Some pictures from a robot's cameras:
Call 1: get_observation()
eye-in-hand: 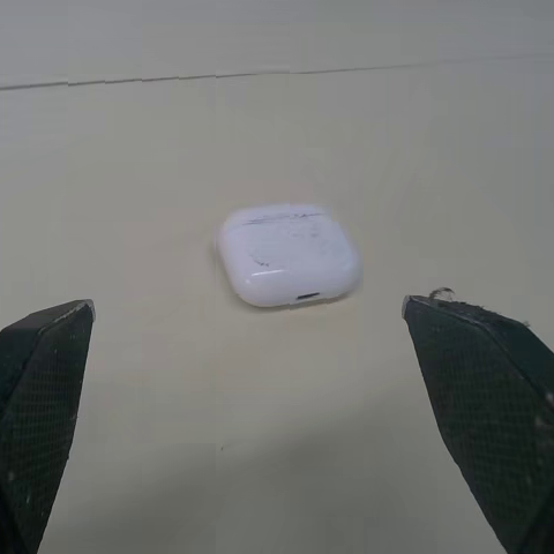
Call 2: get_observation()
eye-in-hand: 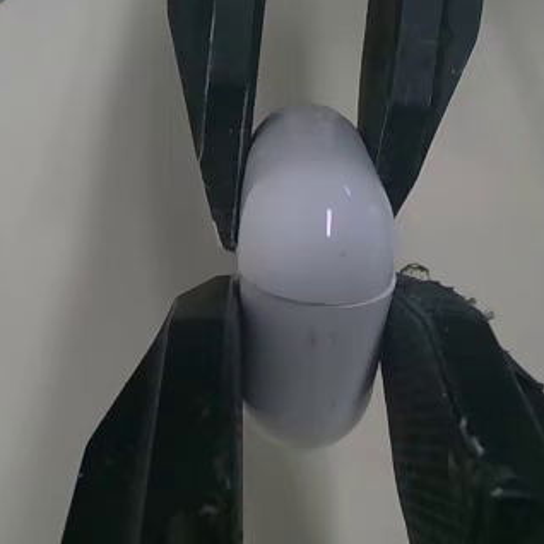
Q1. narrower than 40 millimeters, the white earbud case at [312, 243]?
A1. Yes.

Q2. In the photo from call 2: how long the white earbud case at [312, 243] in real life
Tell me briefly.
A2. Approximately 46 millimeters.

